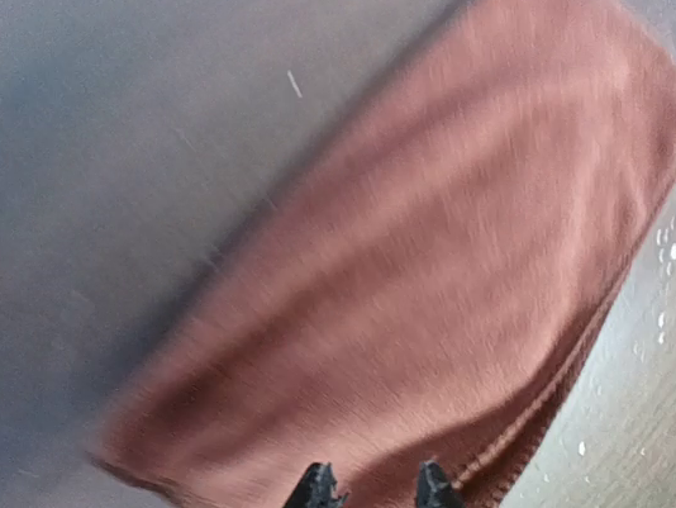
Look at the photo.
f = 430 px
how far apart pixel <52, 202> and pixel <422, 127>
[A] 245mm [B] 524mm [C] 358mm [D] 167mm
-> D
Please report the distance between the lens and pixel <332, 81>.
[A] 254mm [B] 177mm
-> B
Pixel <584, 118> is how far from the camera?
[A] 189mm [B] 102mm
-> A
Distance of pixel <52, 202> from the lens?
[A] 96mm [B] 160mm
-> B
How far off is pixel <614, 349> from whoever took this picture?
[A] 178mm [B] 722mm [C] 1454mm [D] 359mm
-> A
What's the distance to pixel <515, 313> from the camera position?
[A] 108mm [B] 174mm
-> B
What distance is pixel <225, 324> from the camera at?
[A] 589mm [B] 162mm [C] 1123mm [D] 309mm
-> B
